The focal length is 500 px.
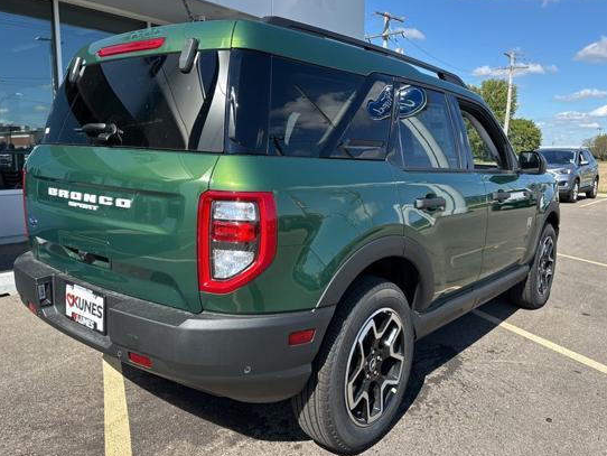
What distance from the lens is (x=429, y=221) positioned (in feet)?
9.36

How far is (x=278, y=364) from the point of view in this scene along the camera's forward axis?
207 cm

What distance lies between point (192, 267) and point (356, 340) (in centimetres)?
92

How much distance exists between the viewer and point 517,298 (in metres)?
4.95

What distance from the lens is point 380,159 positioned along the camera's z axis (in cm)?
263

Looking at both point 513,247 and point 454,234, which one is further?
point 513,247

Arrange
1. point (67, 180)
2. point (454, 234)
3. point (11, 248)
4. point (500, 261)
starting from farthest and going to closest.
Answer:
point (11, 248) > point (500, 261) > point (454, 234) > point (67, 180)

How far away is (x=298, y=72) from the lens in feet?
7.52

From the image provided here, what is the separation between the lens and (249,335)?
1970mm

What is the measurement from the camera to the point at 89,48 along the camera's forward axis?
9.11ft

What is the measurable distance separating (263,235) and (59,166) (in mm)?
1291

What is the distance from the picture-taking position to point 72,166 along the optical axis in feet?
8.06

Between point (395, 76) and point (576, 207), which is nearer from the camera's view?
point (395, 76)

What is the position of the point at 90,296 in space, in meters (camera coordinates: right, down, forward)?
(-1.00, 0.32, 2.35)

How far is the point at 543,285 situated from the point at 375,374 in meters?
3.15

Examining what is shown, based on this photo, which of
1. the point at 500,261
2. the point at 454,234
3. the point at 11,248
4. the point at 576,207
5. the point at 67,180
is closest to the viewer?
the point at 67,180

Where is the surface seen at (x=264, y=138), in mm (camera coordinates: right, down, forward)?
(-160, -371, 2077)

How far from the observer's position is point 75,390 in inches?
122

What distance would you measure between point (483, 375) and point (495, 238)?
985 mm

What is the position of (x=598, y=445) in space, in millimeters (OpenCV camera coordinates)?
(1595, 1174, 2719)

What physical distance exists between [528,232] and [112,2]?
22.5 feet

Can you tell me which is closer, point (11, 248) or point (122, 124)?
point (122, 124)

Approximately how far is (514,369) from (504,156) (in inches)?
66.6
